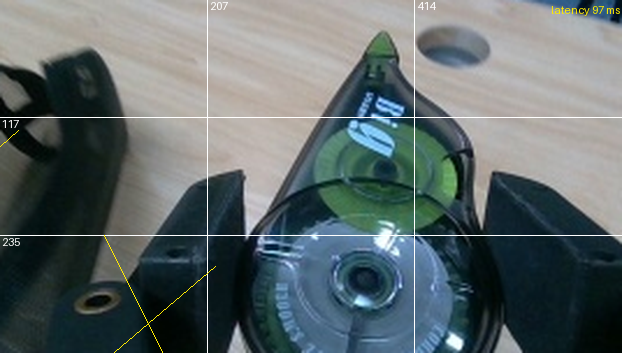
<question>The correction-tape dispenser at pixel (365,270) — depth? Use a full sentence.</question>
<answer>The picture puts the correction-tape dispenser at pixel (365,270) at a depth of 8.0 cm.</answer>
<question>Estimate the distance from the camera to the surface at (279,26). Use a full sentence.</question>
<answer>The surface at (279,26) lies at roughly 36.7 cm from the camera.</answer>
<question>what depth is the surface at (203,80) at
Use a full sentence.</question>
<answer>The surface at (203,80) has a depth from the camera of 32.6 cm.</answer>
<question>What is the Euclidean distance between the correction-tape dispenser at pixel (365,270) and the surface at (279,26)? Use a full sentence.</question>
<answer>The actual distance between the correction-tape dispenser at pixel (365,270) and the surface at (279,26) is close to 31.3 cm.</answer>
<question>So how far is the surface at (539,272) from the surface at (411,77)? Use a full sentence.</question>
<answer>Taking depth into account, the surface at (539,272) and the surface at (411,77) are 26.2 cm apart.</answer>
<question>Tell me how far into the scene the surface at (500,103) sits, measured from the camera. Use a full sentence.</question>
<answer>The distance between the camera and the surface at (500,103) comes out to 30.6 cm.</answer>
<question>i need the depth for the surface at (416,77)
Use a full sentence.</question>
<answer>The surface at (416,77) has a depth from the camera of 32.3 cm.</answer>
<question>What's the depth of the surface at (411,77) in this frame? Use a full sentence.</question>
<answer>In this image, the depth of the surface at (411,77) is roughly 32.3 cm.</answer>
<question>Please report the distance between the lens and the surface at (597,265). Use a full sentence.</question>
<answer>The estimated depth of the surface at (597,265) from the camera is 6.4 cm.</answer>
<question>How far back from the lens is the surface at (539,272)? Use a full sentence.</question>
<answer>Looking through the camera, the surface at (539,272) is about 7.4 cm away.</answer>
